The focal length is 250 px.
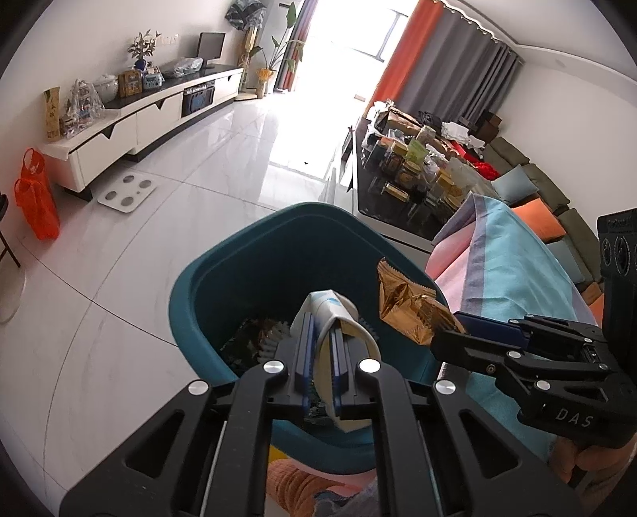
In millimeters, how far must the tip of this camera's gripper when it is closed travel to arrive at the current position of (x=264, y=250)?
94

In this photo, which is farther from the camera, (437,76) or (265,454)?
(437,76)

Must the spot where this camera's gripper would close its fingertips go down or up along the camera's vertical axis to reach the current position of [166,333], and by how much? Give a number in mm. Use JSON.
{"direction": "down", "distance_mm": 217}

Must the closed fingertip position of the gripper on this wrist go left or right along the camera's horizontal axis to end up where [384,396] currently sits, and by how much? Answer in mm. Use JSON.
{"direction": "right", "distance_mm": 18}

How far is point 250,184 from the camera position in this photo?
50.47 inches

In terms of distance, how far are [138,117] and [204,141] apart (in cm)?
56.1

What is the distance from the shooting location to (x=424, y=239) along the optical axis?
2.622 feet

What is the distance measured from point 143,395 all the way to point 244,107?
2489mm

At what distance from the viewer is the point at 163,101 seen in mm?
1045

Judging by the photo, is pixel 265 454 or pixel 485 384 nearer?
pixel 265 454

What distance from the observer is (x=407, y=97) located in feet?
8.79

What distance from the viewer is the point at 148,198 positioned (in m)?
0.95

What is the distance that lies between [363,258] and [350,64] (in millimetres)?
3573

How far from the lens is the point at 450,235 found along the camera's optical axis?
0.46 metres

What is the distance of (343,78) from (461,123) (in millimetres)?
1767

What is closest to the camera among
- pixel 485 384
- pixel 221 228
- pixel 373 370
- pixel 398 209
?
pixel 373 370

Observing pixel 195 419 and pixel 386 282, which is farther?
pixel 386 282

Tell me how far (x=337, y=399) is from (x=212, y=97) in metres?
2.27

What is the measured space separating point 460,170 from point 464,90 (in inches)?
108.97

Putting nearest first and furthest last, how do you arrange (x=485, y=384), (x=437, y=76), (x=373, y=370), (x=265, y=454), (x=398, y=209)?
1. (x=265, y=454)
2. (x=373, y=370)
3. (x=485, y=384)
4. (x=398, y=209)
5. (x=437, y=76)

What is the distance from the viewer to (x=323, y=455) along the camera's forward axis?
8.4 cm

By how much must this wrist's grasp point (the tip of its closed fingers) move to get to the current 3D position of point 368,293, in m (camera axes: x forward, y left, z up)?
(0.114, -0.048, -0.004)

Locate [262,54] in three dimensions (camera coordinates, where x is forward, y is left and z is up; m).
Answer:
(2.059, 0.682, 2.327)

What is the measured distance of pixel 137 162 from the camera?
107.5 cm

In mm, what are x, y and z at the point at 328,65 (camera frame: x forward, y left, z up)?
(2657, -89, 2663)

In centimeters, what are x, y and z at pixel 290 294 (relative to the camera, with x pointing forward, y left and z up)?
(27.0, 3.6, -4.4)

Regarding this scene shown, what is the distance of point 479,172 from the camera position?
75.09 inches
